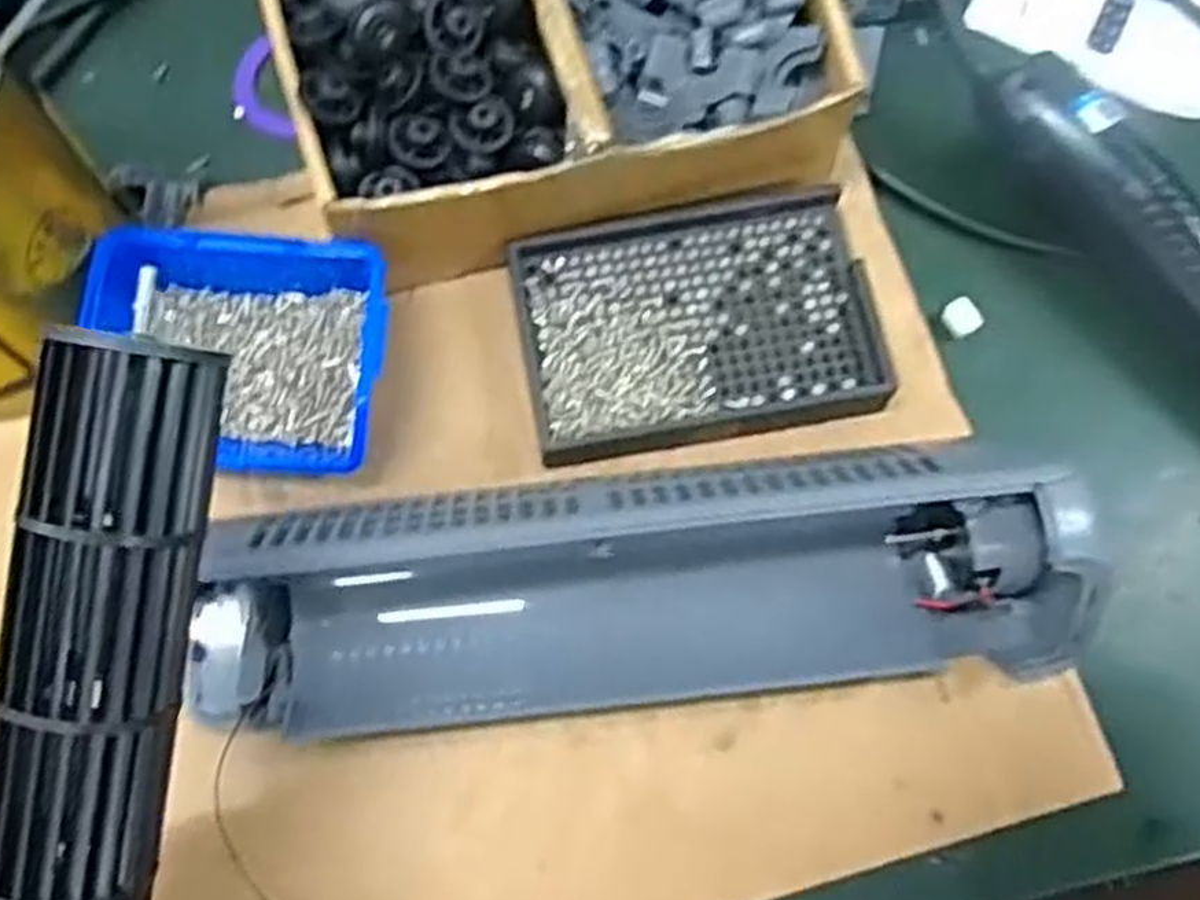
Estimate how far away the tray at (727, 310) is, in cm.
41.3
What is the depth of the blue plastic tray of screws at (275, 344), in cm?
40.4
